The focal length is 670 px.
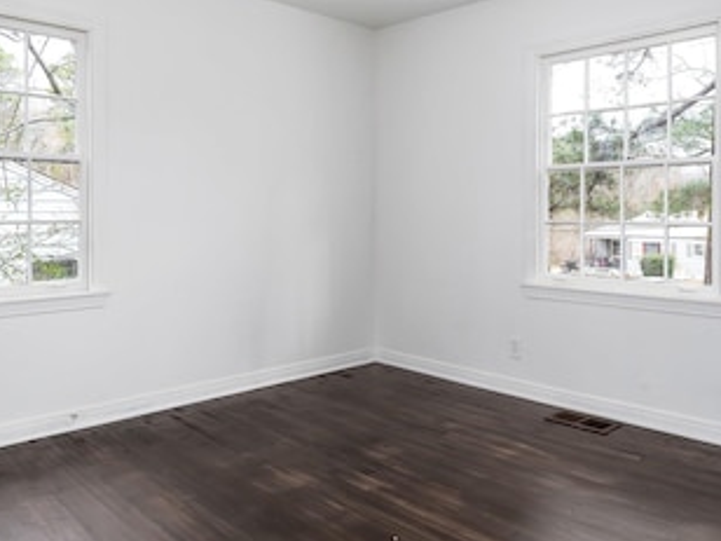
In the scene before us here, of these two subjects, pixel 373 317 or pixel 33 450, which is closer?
pixel 33 450

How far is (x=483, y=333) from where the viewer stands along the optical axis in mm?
4868

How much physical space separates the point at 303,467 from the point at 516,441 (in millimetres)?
1190

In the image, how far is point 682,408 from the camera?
151 inches

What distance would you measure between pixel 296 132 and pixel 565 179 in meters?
2.02

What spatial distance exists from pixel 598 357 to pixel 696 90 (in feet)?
5.61

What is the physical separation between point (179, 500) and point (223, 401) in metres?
1.50

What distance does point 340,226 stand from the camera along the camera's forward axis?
5415mm

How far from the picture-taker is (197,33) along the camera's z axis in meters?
4.42

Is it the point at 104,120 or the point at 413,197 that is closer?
the point at 104,120

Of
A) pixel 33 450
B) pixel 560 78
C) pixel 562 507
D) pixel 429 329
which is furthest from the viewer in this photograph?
pixel 429 329

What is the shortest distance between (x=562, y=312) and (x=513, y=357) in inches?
20.3

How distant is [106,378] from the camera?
4172 mm

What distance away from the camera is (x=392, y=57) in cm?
540

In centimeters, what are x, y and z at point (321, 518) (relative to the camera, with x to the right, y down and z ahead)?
(-16, 102, 289)

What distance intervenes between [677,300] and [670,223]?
47 centimetres

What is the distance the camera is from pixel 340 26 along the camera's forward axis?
528cm

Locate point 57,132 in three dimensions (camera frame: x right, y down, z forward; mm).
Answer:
(-1773, -822, 3942)

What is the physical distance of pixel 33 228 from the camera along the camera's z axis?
3.89 metres

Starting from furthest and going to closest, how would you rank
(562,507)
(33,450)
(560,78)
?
(560,78)
(33,450)
(562,507)

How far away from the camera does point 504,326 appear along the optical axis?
4721 millimetres

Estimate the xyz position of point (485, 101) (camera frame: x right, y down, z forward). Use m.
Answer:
(0.91, -1.23, 4.72)

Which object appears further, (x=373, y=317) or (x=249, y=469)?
(x=373, y=317)
